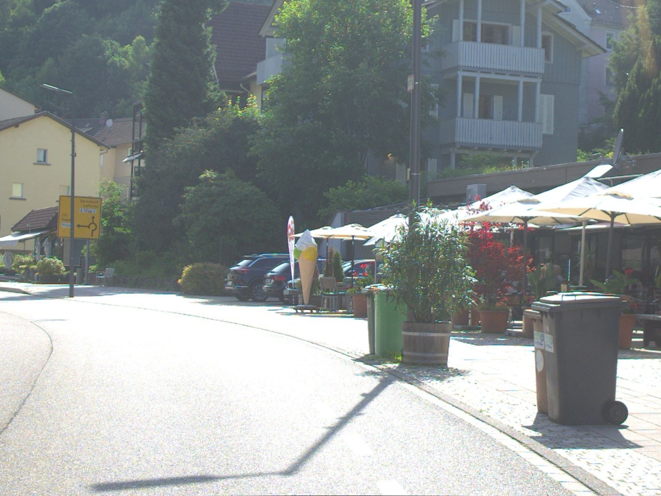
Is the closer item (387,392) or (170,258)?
(387,392)

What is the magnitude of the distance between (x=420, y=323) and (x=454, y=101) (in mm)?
41731

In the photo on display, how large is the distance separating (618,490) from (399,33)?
163 feet

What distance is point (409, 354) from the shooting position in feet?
59.0

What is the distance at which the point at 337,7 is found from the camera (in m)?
56.8

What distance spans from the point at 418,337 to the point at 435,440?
6404 millimetres

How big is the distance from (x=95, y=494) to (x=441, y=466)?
7.89 ft

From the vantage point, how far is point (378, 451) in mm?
10154

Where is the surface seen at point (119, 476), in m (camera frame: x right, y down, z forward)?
(-1.34, 1.44, 9.00)

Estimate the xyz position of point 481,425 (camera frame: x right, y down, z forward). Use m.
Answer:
(1.23, 1.44, 11.53)

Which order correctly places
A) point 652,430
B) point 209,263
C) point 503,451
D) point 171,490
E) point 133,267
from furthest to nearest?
point 133,267
point 209,263
point 652,430
point 503,451
point 171,490

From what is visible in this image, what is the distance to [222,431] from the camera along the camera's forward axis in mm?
11166

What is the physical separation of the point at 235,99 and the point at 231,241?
16.6 m

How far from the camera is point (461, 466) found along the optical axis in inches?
369

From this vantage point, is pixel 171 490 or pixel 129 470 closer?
pixel 171 490

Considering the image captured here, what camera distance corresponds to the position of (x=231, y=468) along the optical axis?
9409mm

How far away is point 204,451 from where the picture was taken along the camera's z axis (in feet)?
32.8

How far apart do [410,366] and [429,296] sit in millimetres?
869

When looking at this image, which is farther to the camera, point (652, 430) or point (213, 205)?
point (213, 205)

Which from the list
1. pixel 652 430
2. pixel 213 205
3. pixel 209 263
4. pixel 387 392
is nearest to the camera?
pixel 652 430

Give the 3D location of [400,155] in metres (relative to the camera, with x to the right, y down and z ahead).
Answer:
(2.85, -3.75, 57.50)

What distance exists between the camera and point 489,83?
60.1 meters

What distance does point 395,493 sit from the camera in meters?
8.46
